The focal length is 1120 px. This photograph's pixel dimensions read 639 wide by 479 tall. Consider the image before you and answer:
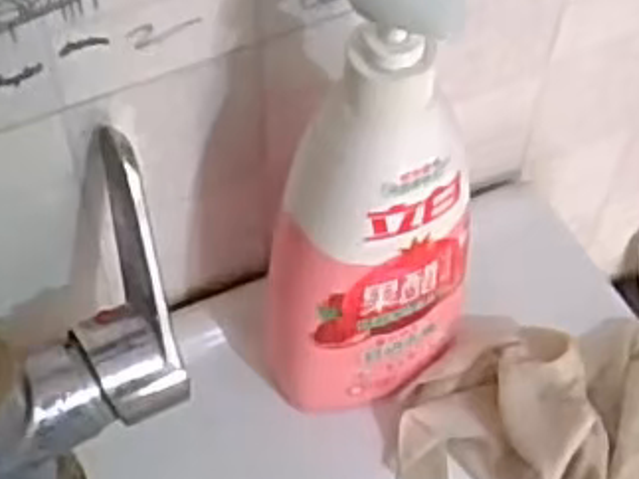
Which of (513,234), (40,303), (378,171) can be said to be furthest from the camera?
(513,234)

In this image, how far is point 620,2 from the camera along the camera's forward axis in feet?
1.693

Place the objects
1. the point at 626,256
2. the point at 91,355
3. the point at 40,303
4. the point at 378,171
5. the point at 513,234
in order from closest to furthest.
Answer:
the point at 378,171 → the point at 91,355 → the point at 40,303 → the point at 513,234 → the point at 626,256

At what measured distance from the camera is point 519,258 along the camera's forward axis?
56.4 cm

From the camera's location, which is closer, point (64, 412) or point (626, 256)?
point (64, 412)

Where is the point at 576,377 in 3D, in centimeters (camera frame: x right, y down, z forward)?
(10.9, 5.8, 47.1)

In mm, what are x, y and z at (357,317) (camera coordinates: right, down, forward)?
(15, 30, 434)

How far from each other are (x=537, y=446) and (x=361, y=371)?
0.079 m

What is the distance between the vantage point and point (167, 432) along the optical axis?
1.598 ft

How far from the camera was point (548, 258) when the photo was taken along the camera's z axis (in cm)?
56.0

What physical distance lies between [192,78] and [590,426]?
0.213 meters

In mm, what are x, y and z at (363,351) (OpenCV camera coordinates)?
(18, 46, 460)

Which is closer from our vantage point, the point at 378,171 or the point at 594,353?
the point at 378,171

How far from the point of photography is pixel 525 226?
1.856 ft

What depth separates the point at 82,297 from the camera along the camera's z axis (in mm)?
478

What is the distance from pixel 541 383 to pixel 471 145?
0.132m

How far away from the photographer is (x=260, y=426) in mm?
492

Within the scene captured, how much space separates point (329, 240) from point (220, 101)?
0.249 ft

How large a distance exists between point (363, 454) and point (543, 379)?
0.084m

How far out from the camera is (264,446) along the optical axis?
487 millimetres

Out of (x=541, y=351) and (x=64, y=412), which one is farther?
(x=541, y=351)

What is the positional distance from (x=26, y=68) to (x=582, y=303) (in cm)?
30.2

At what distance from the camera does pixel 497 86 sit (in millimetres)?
514
